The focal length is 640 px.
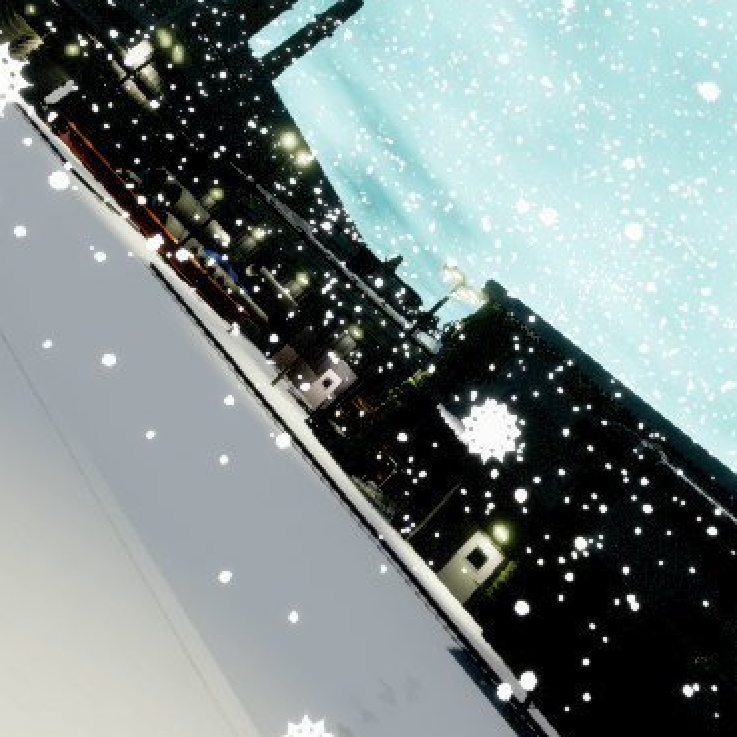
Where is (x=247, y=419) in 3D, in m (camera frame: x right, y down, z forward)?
(-3.59, 1.45, 20.88)

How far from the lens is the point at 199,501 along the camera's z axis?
11.2 meters

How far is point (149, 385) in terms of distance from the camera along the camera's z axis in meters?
14.4

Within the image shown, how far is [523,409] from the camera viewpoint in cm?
2756

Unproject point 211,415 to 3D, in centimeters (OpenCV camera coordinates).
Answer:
(-381, 107, 1707)

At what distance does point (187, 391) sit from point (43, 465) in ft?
32.3

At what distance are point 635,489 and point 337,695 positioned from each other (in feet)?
59.8

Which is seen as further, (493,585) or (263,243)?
(263,243)

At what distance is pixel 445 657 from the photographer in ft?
56.8

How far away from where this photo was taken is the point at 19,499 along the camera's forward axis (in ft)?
20.9

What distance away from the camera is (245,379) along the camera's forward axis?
26.7 m

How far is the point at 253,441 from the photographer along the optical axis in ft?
62.1

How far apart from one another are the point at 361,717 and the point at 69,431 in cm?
556

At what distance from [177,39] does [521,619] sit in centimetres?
4600

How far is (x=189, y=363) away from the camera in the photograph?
2022cm

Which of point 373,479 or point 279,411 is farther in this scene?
point 373,479

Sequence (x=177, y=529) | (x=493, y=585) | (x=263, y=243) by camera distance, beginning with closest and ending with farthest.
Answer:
(x=177, y=529) < (x=493, y=585) < (x=263, y=243)

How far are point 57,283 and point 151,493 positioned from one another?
715cm

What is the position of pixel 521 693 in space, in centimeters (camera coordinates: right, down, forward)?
(493, 1008, 2082)

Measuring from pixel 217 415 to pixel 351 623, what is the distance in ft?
23.0

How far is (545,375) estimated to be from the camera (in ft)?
90.7

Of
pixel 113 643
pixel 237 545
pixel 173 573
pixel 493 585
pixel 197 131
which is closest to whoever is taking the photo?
pixel 113 643
